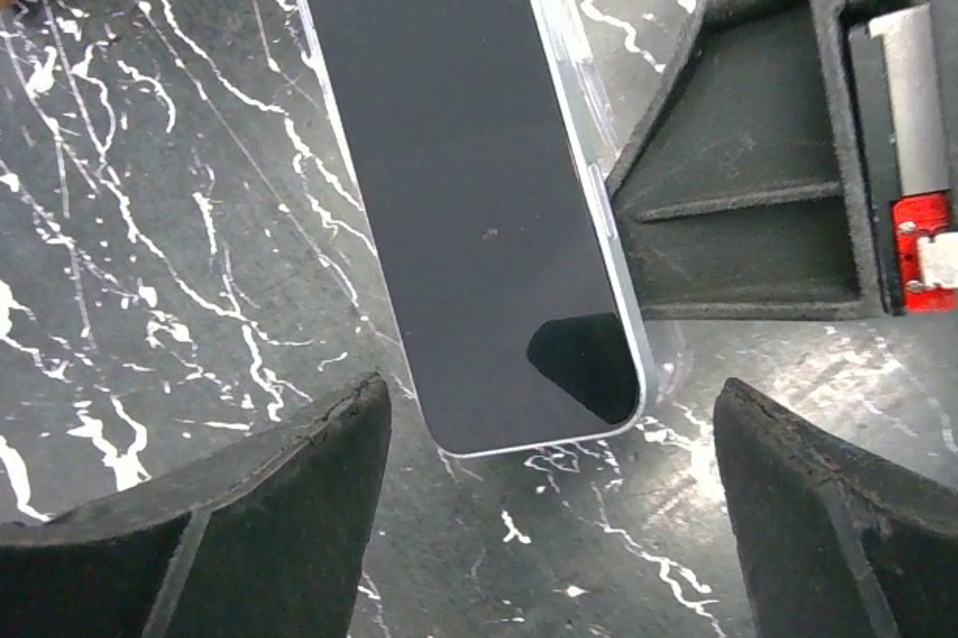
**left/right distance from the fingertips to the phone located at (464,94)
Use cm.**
Looks like 2.0 cm to the left.

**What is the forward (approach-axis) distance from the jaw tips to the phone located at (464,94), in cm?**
5.8 cm along the approach axis.

